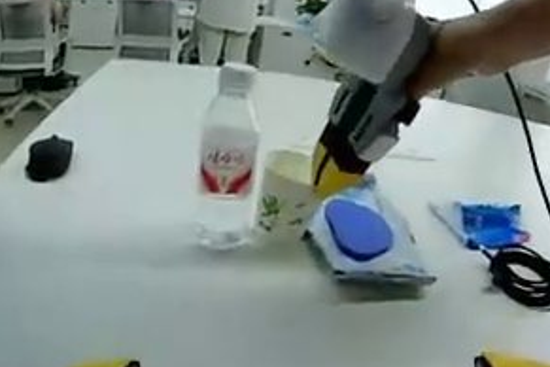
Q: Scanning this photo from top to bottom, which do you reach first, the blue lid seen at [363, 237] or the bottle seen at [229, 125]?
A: the bottle
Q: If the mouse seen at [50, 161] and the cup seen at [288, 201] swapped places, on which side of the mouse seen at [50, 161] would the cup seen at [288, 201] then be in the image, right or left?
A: left
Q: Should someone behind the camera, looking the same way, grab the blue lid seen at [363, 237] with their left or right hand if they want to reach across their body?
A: left
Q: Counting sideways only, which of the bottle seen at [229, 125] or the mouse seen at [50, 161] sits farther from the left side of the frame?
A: the bottle
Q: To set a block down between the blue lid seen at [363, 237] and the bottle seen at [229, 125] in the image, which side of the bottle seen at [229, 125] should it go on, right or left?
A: right
